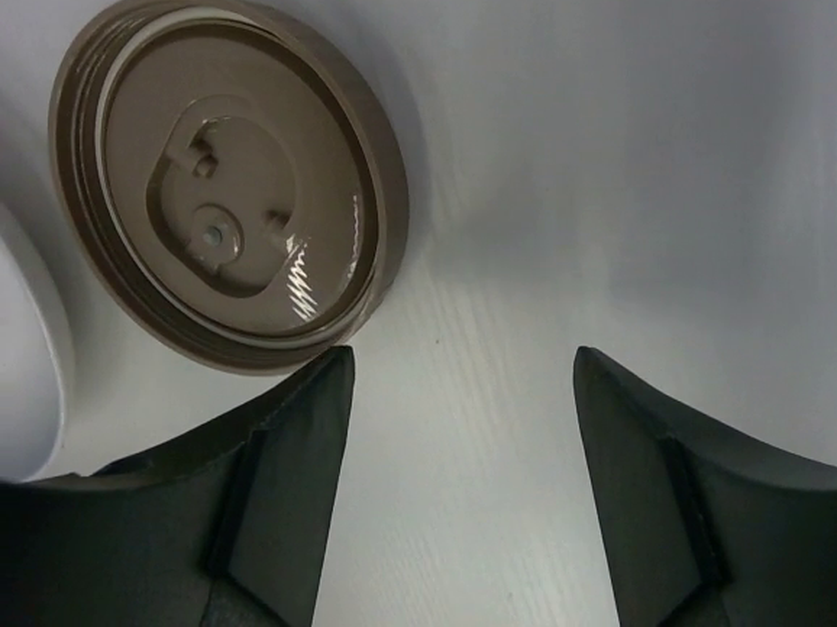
Question: Should a helper move the white plate at column 31, row 290 left or right, as seen here, to put it in line with the gripper?
Answer: right

Question: Given that the lid at column 226, row 160 won't move, must the white plate at column 31, row 290 go left or right to reach it?
Answer: right

Question: Toward the white plate at column 31, row 290 in the image: is the lid at column 226, row 160 moved up or down?
Answer: down

Question: If the camera-carrying gripper advances 3.9 cm, do the fingertips stop short of the point even with the lid at column 226, row 160? Return a boolean.
Answer: true

